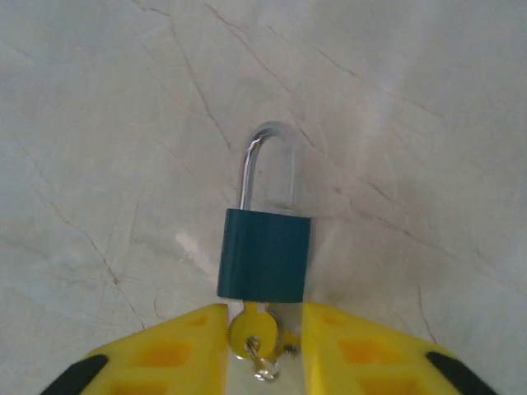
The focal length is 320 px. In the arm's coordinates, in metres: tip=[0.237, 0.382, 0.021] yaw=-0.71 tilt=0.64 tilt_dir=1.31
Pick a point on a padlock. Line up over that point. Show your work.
Padlock: at (266, 244)
Spot straight below the gripper: (264, 320)
Gap right in the picture ≈ 0.002 m
Gap up in the picture ≈ 0.022 m
Picture right, in the arm's axes = (cos(yaw), sin(yaw)) = (cos(-0.71), sin(-0.71)) = (0.758, -0.652)
Picture up, in the arm's axes = (-sin(yaw), cos(yaw)) = (0.652, 0.758)
Move = gap right * picture right + gap up * picture up = 0.002 * (0.758, -0.652) + 0.022 * (0.652, 0.758) = (0.016, 0.015) m
New position = tip + move = (0.237, 0.382) + (0.016, 0.015) = (0.253, 0.397) m
Distance to move = sqrt(0.016^2 + 0.015^2) = 0.022 m
Lined up before the move (within 0.02 m)? 0.022 >= 0.02, so no
